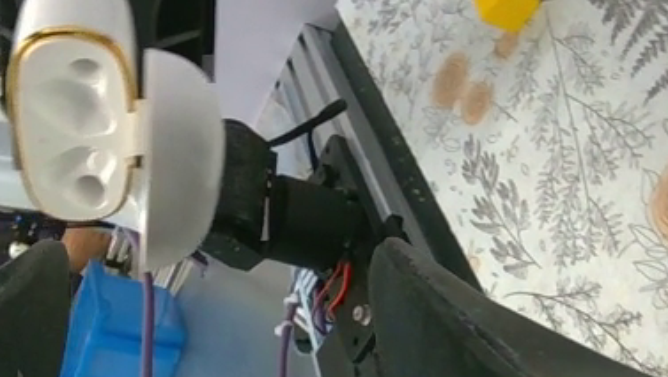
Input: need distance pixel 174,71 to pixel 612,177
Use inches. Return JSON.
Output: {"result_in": 11.4}
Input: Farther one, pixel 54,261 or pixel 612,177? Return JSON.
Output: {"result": "pixel 612,177"}
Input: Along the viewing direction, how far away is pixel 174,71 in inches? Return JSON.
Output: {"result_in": 5.0}
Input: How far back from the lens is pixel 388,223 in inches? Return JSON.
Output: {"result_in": 21.1}
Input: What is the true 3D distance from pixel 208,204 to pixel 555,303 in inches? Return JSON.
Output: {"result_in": 11.0}
